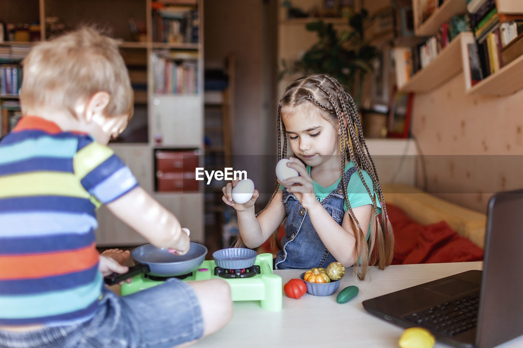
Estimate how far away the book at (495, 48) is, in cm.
159.1
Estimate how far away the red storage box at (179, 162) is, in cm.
330.9
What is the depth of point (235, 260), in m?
0.876
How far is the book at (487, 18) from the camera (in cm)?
167.5
